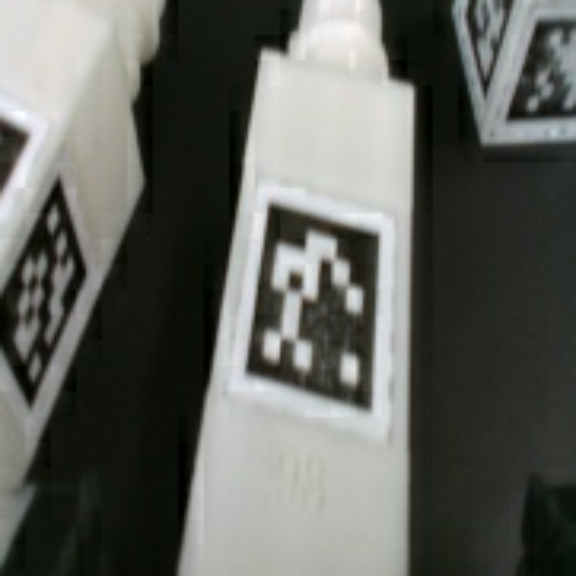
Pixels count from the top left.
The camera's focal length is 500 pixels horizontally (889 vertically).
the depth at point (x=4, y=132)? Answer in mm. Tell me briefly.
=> 91 mm or so.
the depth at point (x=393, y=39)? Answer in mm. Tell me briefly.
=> 145 mm or so.
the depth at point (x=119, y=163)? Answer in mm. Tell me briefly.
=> 111 mm or so.
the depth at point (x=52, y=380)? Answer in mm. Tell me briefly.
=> 104 mm or so.
